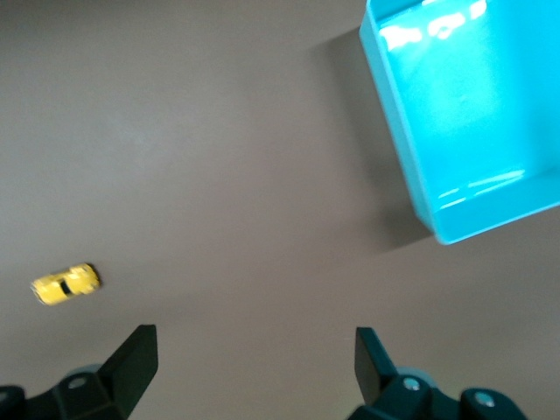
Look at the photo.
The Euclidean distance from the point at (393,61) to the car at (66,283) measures 61.9 centimeters.
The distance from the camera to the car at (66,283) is 55.2 centimeters.
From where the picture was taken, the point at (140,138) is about 52.0 centimeters away.
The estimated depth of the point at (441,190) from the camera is 52.7 centimeters.
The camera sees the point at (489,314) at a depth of 57.2 centimeters.
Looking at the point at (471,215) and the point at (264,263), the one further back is the point at (264,263).
